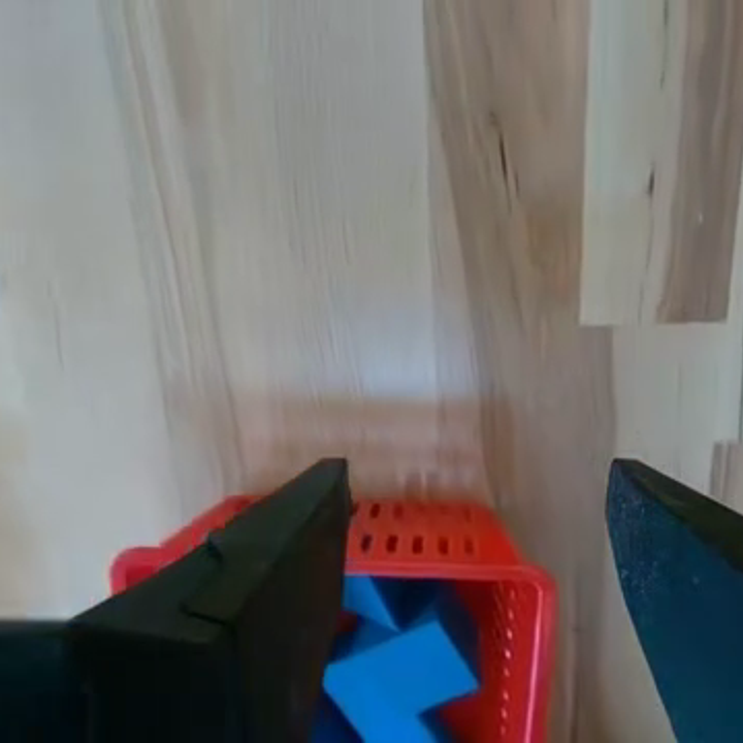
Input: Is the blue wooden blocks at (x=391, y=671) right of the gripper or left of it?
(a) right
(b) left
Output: b
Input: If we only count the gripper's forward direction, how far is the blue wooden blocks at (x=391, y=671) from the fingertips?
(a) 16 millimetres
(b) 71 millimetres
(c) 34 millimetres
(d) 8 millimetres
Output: b
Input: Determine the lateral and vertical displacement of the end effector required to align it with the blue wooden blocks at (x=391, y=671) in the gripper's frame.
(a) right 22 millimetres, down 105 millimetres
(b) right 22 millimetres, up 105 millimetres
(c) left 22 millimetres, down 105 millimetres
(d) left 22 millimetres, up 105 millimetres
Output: c
